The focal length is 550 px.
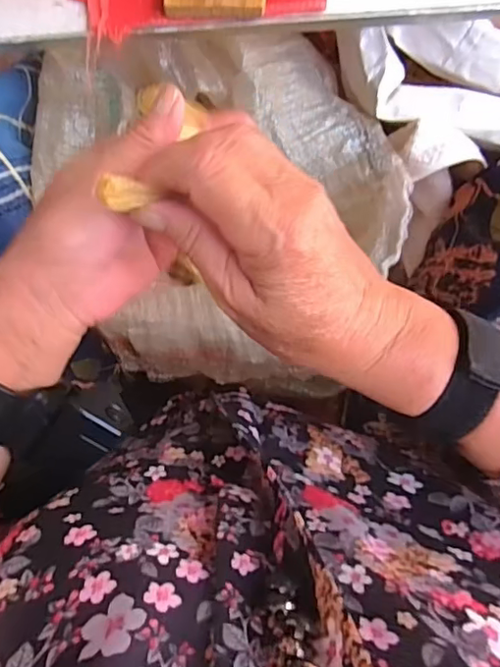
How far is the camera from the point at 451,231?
1.344 ft

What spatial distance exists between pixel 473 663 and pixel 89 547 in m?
0.137

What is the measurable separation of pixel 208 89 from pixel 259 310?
0.900 ft

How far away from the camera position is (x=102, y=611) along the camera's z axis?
0.196 metres

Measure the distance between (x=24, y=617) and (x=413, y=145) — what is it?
15.12 inches

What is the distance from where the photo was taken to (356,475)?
0.309 m

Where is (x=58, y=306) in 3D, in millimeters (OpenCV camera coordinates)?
(-90, -13, 252)

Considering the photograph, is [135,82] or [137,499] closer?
[137,499]

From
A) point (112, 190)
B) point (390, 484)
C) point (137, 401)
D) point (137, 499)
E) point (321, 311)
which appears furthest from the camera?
point (137, 401)

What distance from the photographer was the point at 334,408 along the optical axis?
0.443m

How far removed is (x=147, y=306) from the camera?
0.378 m

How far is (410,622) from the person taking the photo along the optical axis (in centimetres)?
21.3

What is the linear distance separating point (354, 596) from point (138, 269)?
169 millimetres

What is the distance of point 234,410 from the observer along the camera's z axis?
0.325 metres

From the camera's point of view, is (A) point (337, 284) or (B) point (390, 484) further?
(B) point (390, 484)

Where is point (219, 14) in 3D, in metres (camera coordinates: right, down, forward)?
(-0.018, -0.193, 0.312)

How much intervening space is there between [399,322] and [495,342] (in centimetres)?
4.4

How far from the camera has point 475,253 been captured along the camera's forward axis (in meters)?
0.378

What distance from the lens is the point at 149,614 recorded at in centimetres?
19.6

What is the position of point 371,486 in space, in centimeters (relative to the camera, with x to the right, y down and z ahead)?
(6.0, 7.5, 30.3)

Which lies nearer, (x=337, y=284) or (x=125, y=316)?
(x=337, y=284)

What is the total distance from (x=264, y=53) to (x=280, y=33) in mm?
26

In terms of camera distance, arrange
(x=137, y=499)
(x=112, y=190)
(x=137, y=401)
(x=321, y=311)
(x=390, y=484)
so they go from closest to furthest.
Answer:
(x=112, y=190)
(x=321, y=311)
(x=137, y=499)
(x=390, y=484)
(x=137, y=401)
